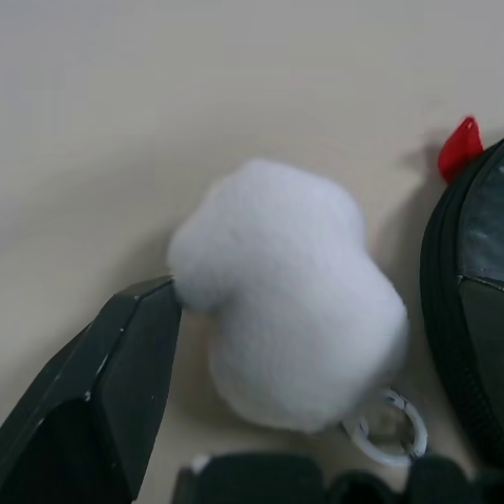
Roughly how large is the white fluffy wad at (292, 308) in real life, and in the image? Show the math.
Actual span ≈ 6.0 cm
Opposite edges: (230, 175), (343, 417)
Span in the image = sqrt((343 - 230)^2 + (417 - 175)^2) = 267 px
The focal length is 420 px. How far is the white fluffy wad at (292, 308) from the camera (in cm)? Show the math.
Distance = focal length * actual span / span in the image = 420 * 6.0 / 267 = 9.4 cm
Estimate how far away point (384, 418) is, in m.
0.112
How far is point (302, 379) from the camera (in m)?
0.086
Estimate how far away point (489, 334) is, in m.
0.090
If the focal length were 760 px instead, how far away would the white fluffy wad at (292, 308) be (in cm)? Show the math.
Distance = focal length * actual span / span in the image = 760 * 6.0 / 267 = 17.1 cm
